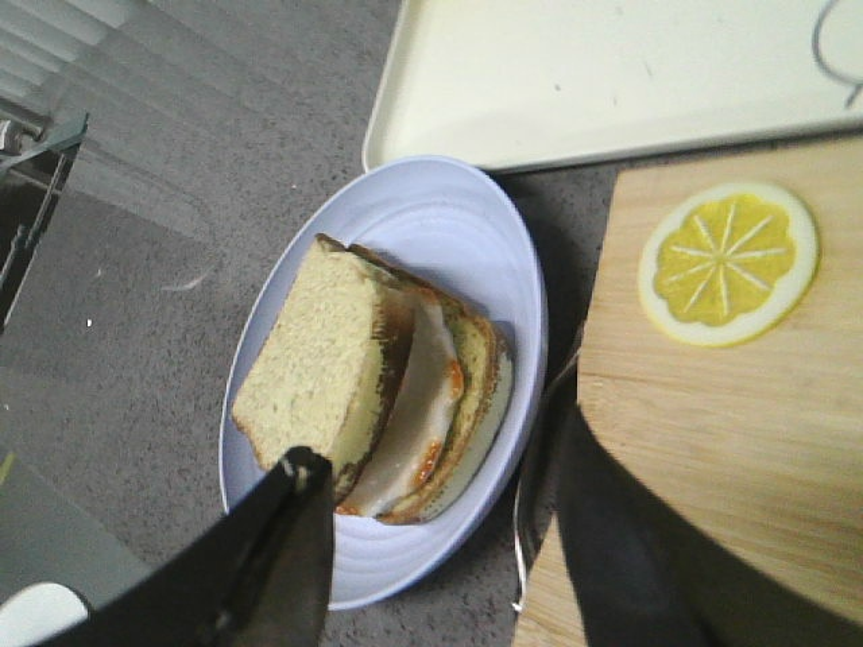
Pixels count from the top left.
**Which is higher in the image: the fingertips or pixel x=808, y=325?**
pixel x=808, y=325

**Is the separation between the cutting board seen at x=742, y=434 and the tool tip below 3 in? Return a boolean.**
false

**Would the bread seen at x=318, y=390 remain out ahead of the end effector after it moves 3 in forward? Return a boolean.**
true

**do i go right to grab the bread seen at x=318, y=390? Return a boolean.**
false

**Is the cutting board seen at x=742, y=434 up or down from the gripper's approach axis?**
down

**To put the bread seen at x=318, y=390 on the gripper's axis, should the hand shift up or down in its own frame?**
down

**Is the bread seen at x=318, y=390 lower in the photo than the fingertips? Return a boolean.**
false

